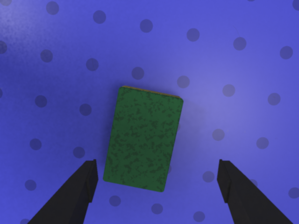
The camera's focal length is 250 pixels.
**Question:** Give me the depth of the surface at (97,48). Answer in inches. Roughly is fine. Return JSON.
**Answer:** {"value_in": 10}

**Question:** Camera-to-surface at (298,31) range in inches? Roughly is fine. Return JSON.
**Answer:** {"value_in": 9}

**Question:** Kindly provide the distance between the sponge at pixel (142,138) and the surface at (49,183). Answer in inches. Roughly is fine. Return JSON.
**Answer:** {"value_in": 5}

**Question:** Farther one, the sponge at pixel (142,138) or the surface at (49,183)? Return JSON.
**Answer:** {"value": "surface at (49,183)"}

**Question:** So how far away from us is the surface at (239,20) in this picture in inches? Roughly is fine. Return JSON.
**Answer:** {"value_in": 9}

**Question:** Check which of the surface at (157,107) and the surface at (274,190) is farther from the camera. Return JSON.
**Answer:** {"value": "surface at (274,190)"}

